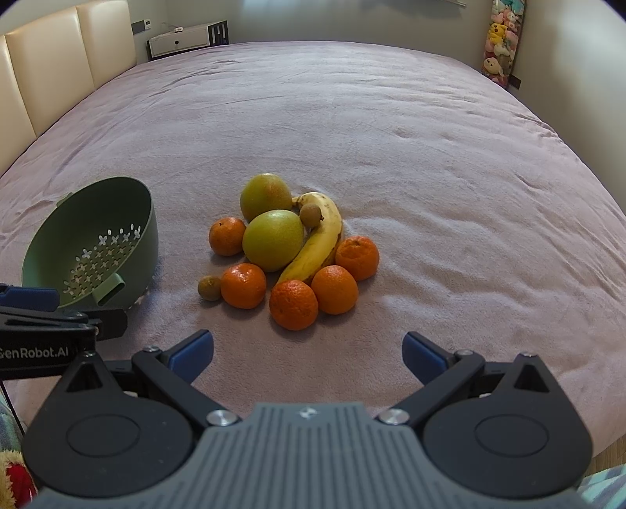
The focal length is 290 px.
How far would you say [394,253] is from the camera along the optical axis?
326 mm

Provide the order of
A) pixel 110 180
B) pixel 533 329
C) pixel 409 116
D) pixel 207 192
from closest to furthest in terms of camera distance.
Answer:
pixel 533 329 < pixel 110 180 < pixel 207 192 < pixel 409 116

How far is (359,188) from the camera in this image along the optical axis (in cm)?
39.8

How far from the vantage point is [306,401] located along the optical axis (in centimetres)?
23.1

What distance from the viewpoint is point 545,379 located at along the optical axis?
6.2cm

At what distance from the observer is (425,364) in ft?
0.350

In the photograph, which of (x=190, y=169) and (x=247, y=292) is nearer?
(x=247, y=292)

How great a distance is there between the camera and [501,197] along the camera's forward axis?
39.6 cm

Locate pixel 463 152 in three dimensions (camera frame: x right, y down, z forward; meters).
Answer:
(0.295, -0.213, 0.479)

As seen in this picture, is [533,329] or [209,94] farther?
[209,94]

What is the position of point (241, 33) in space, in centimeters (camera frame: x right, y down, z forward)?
(-51.3, -175.1, 167.3)

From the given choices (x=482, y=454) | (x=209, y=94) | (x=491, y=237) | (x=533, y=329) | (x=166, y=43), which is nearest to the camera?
(x=482, y=454)

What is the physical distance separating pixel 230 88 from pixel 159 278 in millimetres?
656

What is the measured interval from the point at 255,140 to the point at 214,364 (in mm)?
403

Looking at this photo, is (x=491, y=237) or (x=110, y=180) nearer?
(x=110, y=180)

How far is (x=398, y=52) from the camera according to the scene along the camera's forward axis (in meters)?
1.080

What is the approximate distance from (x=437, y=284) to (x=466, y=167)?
0.903ft

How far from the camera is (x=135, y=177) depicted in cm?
44.2

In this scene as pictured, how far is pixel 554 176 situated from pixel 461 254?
43.9cm

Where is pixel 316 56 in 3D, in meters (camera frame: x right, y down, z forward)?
(0.027, -0.799, 0.930)

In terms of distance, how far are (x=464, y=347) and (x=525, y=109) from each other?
1.073 meters

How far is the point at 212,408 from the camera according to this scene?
0.200 ft

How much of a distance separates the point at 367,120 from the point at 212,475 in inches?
24.51
